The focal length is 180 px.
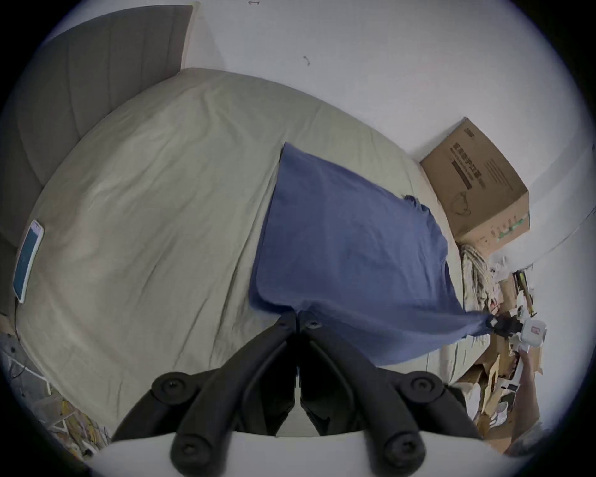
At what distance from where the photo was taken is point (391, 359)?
0.267 m

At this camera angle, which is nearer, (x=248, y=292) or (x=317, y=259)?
(x=248, y=292)

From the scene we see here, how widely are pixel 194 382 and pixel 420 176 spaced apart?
3.693ft

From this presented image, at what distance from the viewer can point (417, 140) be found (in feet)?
2.775

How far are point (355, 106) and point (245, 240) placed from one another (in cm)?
91.7

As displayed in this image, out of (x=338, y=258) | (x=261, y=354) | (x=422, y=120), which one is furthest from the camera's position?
(x=422, y=120)

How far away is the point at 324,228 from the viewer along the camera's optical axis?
1.081 feet

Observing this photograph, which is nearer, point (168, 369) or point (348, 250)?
point (168, 369)

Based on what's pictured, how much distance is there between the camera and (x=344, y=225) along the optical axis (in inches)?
13.99

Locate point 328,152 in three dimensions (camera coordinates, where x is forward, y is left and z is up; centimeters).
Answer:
(46.5, -8.5, 24.2)

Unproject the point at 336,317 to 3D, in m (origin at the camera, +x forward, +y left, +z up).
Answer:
(0.261, -0.061, -0.124)

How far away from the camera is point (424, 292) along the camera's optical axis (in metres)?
0.386

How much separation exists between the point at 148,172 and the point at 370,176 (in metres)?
0.563

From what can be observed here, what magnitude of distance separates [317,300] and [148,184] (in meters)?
0.338

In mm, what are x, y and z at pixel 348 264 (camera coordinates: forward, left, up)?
(317, -91, -47)

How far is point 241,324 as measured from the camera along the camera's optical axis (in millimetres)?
205

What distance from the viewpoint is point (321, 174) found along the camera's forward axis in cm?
40.2

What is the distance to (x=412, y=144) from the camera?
2.867 ft

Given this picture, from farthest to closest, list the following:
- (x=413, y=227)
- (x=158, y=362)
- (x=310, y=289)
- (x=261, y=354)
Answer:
(x=413, y=227)
(x=310, y=289)
(x=158, y=362)
(x=261, y=354)

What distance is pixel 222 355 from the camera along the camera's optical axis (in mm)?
177

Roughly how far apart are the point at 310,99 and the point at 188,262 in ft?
2.705

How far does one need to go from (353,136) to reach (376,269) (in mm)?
541

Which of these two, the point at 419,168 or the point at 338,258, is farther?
the point at 419,168
